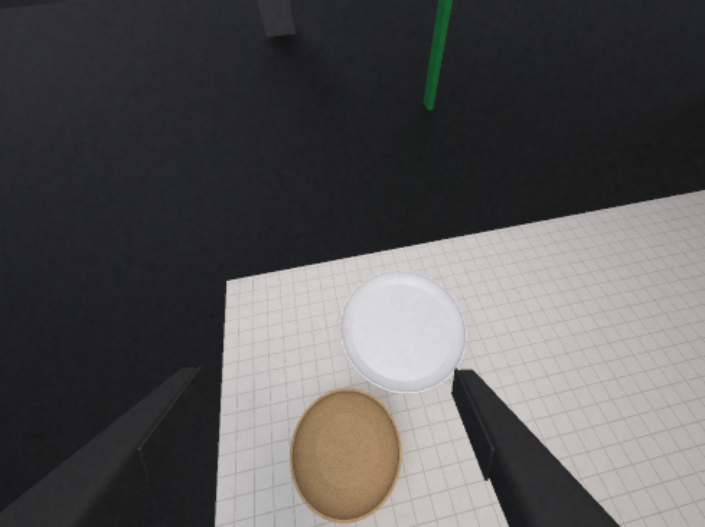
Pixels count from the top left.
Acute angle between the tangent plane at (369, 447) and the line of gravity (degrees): 90
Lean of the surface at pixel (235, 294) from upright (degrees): 90
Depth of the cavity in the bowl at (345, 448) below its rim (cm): 3.1
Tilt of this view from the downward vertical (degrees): 31
